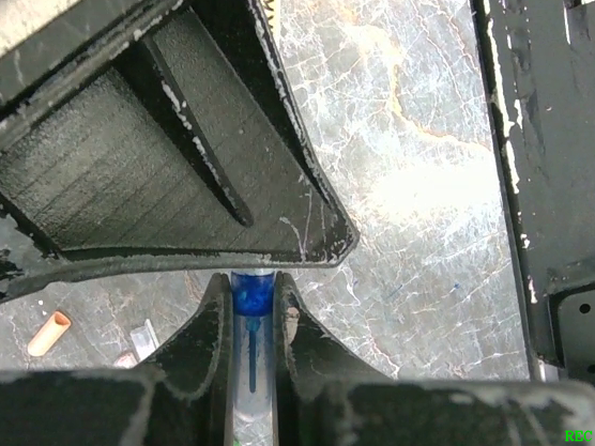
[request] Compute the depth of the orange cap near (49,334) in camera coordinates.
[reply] 280 millimetres
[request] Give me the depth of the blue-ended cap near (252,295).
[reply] 121 millimetres
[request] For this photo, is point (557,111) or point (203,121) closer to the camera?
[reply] point (203,121)
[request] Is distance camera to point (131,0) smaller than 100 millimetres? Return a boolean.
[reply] true
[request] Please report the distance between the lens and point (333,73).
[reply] 258 millimetres
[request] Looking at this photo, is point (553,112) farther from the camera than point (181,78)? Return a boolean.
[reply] true
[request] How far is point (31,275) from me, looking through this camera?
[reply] 72 millimetres
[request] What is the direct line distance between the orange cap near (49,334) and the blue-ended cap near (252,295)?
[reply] 222 millimetres
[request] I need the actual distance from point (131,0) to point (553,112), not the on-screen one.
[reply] 259 millimetres
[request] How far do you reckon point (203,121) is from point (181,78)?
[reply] 10 millimetres
